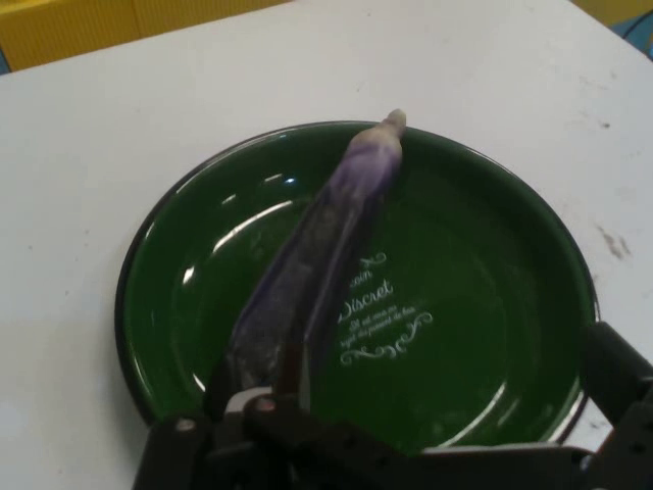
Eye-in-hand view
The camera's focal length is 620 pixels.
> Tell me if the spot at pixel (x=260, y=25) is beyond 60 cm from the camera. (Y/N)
N.
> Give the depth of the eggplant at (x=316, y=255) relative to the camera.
Around 29.3 cm.
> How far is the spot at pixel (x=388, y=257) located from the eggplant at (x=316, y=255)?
Around 6.0 cm.
